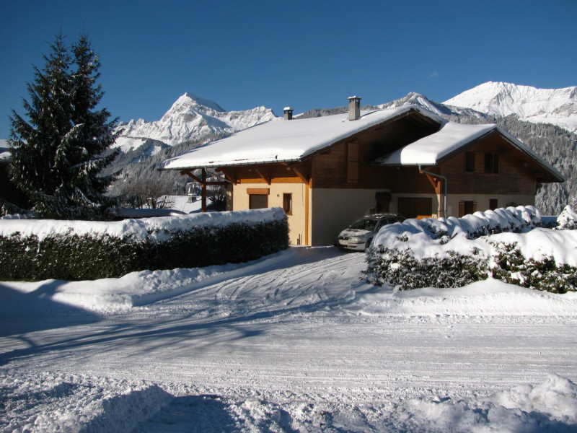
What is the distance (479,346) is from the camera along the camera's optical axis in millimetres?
6926

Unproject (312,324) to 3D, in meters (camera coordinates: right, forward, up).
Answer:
(0.45, 8.51, -2.02)

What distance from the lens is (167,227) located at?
1238 centimetres

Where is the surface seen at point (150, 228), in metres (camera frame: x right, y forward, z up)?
(-3.69, 12.11, -0.32)

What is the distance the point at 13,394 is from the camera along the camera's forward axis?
5.05m

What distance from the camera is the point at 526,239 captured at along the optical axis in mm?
9781

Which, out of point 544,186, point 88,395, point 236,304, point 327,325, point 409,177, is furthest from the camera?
point 544,186

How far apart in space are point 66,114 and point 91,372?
1589cm

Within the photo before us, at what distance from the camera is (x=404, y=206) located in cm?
2156

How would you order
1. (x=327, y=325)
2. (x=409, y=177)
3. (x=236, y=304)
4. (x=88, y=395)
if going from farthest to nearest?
(x=409, y=177)
(x=236, y=304)
(x=327, y=325)
(x=88, y=395)

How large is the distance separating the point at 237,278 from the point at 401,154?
1049 centimetres

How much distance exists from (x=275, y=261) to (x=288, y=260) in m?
0.64

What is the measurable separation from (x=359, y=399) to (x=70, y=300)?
835 centimetres

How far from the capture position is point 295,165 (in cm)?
1823

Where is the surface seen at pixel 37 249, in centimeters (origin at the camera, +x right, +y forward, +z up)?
(-679, 1224, -89)

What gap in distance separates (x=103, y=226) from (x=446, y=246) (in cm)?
855

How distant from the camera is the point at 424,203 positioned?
20641mm

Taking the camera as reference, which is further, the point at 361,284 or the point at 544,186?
the point at 544,186

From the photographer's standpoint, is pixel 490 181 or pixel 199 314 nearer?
pixel 199 314

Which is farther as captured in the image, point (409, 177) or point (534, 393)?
point (409, 177)

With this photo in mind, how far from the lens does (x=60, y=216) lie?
1797cm

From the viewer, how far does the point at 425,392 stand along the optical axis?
518 centimetres

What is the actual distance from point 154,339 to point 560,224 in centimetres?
1524
